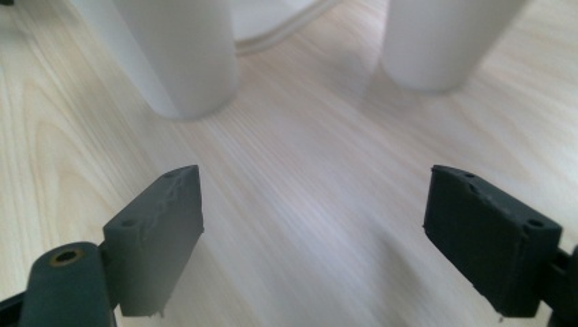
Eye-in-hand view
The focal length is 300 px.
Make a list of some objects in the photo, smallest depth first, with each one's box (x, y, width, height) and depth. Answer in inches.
1. white cup: [71, 0, 166, 119]; 5.3 in
2. white cup: [382, 0, 144, 91]; 6.0 in

